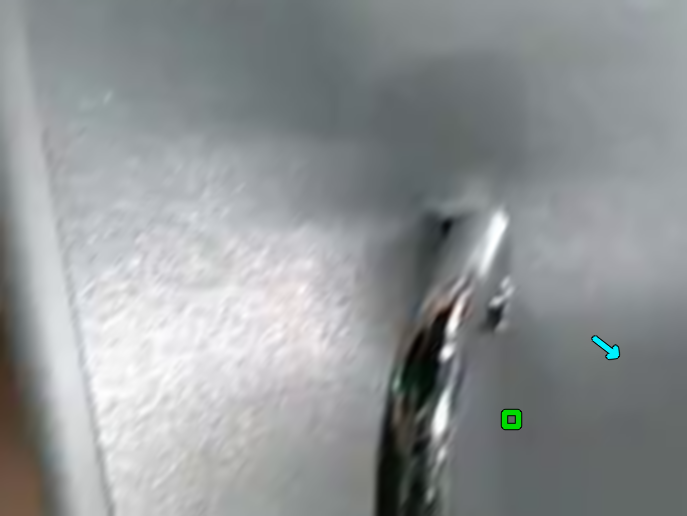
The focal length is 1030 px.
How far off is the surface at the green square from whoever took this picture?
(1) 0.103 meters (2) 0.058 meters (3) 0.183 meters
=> (3)
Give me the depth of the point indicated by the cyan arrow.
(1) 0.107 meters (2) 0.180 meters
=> (2)
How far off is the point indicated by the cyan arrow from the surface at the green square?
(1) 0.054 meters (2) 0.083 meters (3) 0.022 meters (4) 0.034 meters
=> (3)
